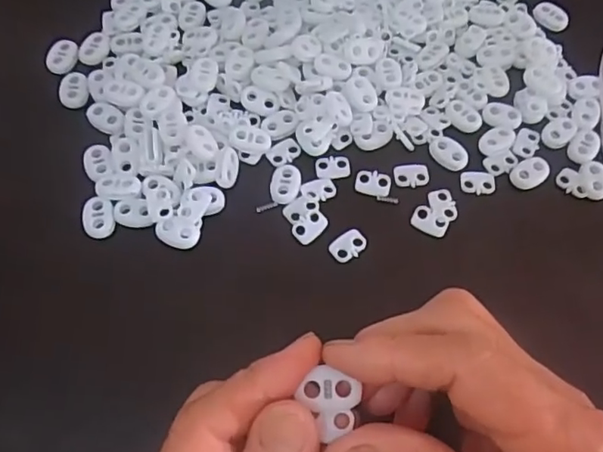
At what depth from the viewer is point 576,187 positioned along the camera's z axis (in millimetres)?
303

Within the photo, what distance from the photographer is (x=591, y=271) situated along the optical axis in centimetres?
28.2

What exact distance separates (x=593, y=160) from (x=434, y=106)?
9.2 cm

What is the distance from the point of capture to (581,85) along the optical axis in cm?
32.8

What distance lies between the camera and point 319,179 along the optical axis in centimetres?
30.6

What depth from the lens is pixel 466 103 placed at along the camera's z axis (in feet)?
1.058

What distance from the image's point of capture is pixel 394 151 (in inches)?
12.36

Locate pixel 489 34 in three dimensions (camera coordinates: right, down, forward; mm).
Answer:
(116, -118, 346)

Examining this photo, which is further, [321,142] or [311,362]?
[321,142]

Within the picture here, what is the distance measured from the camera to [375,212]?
0.299m

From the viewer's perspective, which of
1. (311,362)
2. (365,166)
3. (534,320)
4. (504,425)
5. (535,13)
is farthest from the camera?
(535,13)

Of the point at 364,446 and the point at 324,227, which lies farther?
the point at 324,227

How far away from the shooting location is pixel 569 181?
1.000 ft

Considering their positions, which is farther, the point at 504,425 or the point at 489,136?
the point at 489,136

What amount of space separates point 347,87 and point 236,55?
6.8 centimetres

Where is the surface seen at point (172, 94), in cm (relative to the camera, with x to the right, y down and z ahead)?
(-7.2, -7.3, 32.0)

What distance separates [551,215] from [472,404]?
169 mm

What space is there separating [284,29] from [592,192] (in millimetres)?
198

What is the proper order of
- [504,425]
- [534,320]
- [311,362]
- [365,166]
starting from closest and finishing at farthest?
[504,425] → [311,362] → [534,320] → [365,166]

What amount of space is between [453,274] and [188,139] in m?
0.154

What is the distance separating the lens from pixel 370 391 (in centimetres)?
19.7

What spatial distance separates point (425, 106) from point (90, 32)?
0.203 m

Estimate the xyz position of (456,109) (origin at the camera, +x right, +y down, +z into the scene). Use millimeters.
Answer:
(89, -67, 322)
